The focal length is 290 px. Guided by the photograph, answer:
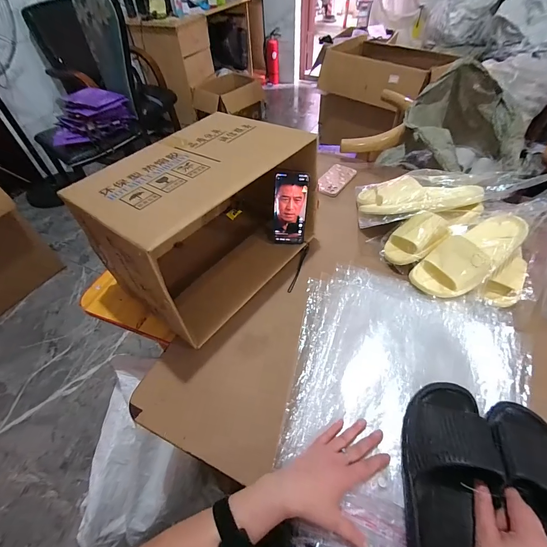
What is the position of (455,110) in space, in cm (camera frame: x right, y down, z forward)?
(79.1, -70.2, 130.8)

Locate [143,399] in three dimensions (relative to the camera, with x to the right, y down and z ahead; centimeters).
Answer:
(-22.8, 22.1, 50.3)

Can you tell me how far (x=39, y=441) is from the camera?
1.092 metres

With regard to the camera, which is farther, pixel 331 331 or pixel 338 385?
pixel 331 331

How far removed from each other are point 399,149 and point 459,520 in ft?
4.201

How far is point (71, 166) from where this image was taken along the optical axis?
1.626m

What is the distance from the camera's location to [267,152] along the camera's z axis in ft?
1.829

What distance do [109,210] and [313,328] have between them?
400 millimetres

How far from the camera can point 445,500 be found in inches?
15.11

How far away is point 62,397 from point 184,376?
1.044 metres

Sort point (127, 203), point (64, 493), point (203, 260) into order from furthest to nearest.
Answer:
point (64, 493) → point (203, 260) → point (127, 203)

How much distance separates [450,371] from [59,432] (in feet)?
4.499

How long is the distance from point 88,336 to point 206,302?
3.573ft

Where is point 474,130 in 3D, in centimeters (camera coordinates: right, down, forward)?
(85.7, -60.6, 128.2)

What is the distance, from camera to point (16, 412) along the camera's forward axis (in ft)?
3.791

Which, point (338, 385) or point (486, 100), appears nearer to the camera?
point (338, 385)

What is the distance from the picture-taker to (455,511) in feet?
1.235

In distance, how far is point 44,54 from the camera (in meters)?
2.069

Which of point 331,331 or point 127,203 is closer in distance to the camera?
point 127,203

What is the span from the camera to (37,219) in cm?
191.4

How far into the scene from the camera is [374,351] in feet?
1.757

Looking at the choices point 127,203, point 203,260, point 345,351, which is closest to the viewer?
point 127,203

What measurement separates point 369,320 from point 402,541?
331mm
